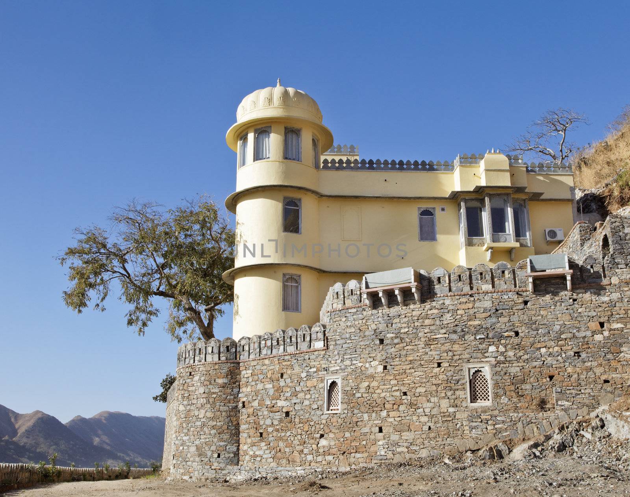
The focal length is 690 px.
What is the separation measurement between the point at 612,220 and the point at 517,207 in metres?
7.06

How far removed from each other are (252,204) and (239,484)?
29.8 feet

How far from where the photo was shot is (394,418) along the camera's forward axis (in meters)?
16.3

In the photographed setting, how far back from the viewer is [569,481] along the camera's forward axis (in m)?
12.7

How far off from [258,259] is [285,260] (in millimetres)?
880

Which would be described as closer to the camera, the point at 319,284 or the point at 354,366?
the point at 354,366

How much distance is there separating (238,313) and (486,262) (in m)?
8.19

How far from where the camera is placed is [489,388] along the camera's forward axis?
15719 mm

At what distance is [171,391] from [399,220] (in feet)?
33.4

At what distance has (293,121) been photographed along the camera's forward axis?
2319 centimetres

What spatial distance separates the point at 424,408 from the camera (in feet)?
52.7

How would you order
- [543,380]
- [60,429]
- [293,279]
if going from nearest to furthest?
[543,380]
[293,279]
[60,429]

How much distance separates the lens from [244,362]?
63.1ft

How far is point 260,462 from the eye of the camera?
1778cm

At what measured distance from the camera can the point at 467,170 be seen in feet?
77.6

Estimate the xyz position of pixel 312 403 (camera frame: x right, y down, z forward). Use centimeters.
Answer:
(-7, 390, 1750)

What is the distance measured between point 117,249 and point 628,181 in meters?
18.6

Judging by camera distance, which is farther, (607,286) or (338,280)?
(338,280)

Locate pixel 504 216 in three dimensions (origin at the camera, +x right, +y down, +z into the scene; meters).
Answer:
(6.31, -1.08, 23.11)

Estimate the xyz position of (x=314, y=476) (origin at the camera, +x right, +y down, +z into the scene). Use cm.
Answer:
(-2, 539, 1639)

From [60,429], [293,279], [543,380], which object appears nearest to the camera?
[543,380]

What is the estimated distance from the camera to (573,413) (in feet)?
49.3

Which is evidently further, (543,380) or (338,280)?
(338,280)
